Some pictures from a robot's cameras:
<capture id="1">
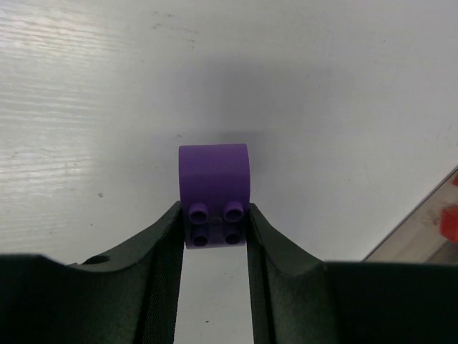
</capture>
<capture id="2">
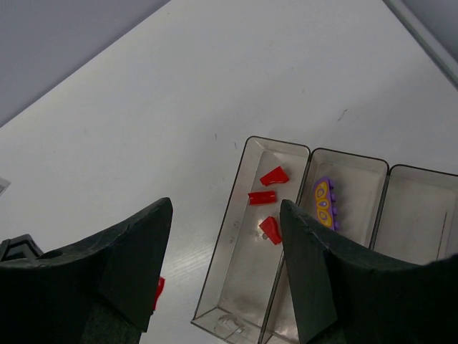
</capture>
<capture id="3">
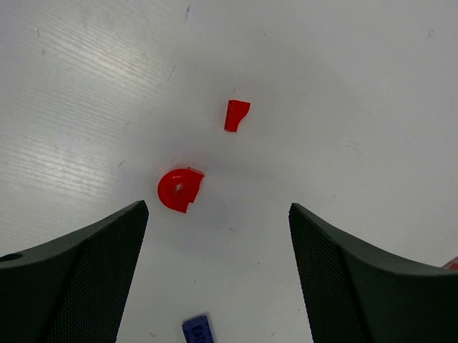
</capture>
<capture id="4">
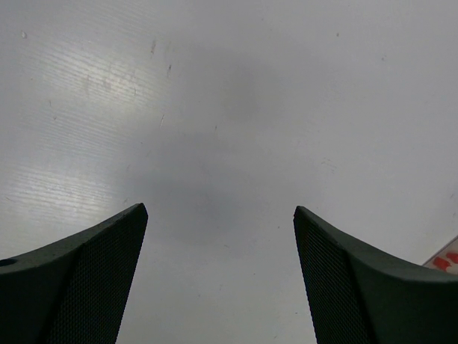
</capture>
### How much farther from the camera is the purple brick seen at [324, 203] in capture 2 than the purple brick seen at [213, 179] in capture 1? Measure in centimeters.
19.4 cm

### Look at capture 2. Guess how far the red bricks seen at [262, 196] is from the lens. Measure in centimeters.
about 36.9 cm

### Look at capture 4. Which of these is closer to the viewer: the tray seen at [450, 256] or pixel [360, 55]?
pixel [360, 55]

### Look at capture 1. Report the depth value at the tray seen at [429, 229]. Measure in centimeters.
about 28.6 cm

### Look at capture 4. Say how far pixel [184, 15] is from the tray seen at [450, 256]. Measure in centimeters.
about 58.2 cm

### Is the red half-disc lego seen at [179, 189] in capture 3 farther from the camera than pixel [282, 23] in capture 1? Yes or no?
yes

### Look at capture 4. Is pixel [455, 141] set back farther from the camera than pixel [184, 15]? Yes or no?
yes

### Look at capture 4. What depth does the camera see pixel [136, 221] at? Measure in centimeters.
about 13.6 cm

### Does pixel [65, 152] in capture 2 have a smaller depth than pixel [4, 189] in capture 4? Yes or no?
no

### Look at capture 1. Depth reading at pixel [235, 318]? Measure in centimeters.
about 25.2 cm

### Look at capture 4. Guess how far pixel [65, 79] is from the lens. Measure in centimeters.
about 30.1 cm

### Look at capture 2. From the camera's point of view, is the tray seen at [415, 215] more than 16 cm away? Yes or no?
yes

